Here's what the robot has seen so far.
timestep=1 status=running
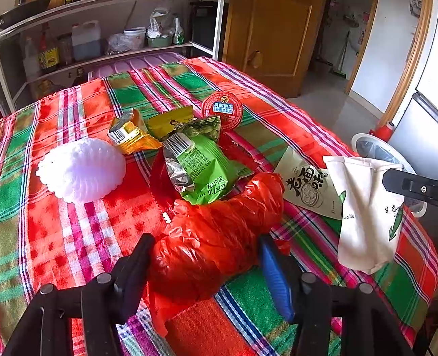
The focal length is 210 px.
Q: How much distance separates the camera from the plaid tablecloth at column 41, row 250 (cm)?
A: 11.1
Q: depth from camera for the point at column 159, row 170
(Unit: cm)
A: 16.2
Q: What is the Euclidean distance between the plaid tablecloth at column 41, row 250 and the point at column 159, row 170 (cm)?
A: 12.3
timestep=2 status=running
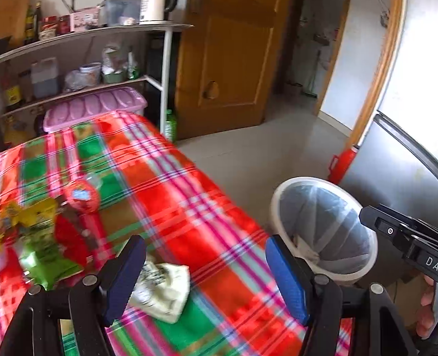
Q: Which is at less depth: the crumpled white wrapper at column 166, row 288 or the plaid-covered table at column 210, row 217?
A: crumpled white wrapper
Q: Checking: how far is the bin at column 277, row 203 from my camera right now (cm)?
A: 35.5
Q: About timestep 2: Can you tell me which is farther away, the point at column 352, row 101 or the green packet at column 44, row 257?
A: point at column 352, row 101
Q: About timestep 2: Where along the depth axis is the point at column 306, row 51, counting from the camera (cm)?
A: 275.2
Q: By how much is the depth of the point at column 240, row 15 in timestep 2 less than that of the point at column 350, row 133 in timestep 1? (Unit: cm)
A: 46.3
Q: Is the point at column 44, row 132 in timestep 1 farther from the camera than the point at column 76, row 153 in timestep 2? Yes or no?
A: no
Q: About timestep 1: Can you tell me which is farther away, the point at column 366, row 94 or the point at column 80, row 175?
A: point at column 366, row 94
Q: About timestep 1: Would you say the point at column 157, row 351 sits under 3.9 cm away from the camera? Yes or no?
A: no
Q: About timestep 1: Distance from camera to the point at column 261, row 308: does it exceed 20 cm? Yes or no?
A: no
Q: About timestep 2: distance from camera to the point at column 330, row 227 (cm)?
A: 45.0
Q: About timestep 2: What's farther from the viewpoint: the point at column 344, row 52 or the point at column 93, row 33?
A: point at column 344, row 52
